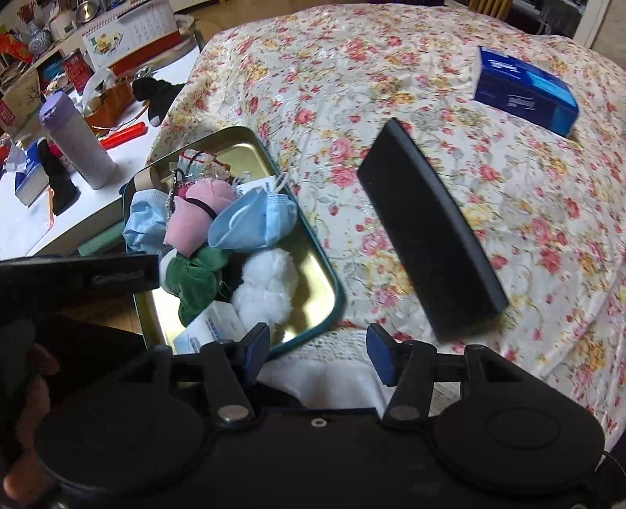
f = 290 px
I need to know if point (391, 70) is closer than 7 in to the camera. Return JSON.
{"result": false}
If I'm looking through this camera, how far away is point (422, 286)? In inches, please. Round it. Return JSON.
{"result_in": 8}
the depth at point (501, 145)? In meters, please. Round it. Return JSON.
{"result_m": 0.26}
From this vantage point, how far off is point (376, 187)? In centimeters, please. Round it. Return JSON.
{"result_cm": 23}
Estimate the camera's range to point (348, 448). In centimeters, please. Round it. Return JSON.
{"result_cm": 5}
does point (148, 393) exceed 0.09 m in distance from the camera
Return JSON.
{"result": false}
